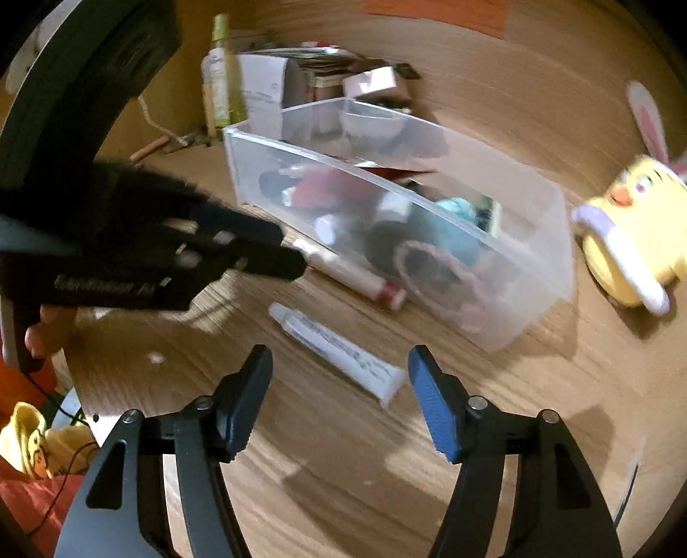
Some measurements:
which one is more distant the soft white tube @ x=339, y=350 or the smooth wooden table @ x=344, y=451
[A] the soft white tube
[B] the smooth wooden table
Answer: A
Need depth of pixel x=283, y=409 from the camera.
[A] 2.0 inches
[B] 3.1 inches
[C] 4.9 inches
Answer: C
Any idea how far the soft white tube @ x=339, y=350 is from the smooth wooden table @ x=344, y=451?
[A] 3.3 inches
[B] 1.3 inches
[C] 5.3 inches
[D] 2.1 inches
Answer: D
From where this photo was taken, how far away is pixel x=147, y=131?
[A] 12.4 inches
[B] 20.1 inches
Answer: A
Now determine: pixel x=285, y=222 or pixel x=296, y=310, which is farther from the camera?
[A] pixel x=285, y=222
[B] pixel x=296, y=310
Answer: A
